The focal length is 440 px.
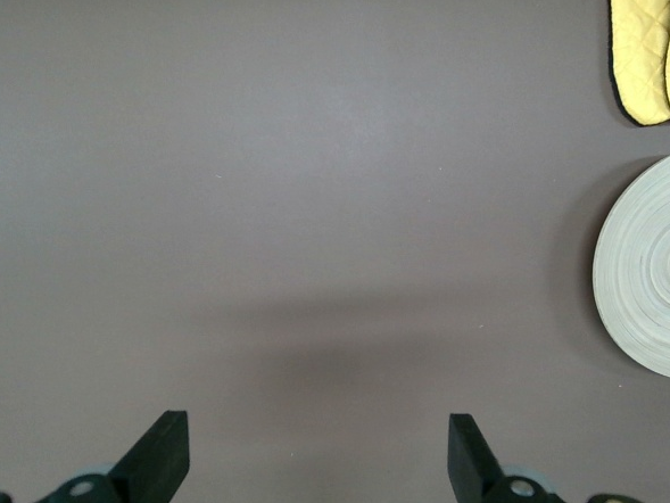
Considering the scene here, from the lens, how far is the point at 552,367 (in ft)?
1.906

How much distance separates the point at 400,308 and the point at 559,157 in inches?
10.96

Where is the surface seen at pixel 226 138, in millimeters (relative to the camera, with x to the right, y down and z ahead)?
(-135, -142, 558)

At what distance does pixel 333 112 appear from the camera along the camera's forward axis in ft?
1.805

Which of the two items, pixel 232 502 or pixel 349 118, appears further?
pixel 232 502

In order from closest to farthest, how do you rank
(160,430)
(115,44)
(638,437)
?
1. (160,430)
2. (115,44)
3. (638,437)

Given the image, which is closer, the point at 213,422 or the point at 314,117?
the point at 314,117

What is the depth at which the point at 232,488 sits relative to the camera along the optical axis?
616 mm

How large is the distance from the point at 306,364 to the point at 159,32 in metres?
0.458

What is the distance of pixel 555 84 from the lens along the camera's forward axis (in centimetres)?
53.8

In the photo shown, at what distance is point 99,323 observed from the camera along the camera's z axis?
0.594 metres

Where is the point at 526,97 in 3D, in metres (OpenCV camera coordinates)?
(0.238, -0.192, 0.541)

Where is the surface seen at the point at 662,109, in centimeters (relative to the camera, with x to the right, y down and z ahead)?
(39.8, -17.2, 52.0)

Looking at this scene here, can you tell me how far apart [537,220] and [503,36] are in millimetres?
231

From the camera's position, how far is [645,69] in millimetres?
514

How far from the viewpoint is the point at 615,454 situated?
23.35 inches

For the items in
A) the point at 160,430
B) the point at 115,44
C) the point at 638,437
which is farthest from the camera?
the point at 638,437

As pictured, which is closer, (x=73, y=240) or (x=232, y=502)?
(x=73, y=240)

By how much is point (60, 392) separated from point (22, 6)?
0.494 metres

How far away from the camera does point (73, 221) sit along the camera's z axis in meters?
0.578

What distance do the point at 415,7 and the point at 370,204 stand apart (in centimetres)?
24.5

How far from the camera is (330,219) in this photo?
1.852 feet

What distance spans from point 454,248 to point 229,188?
29.9 centimetres
